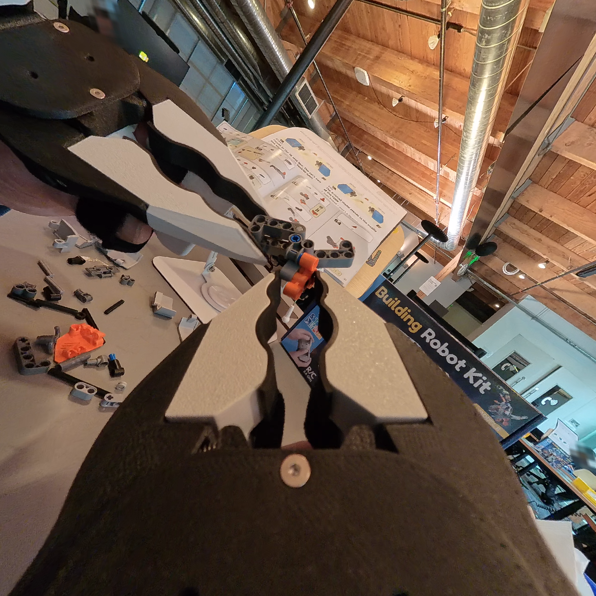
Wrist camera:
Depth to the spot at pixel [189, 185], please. around 0.16 meters
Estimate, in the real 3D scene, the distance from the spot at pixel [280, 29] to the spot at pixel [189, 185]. around 6.07 meters
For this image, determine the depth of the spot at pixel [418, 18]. around 2.73 meters
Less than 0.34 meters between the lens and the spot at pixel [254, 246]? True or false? true
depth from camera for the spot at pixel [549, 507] around 3.32 meters
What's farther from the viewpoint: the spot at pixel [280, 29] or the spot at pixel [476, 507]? the spot at pixel [280, 29]
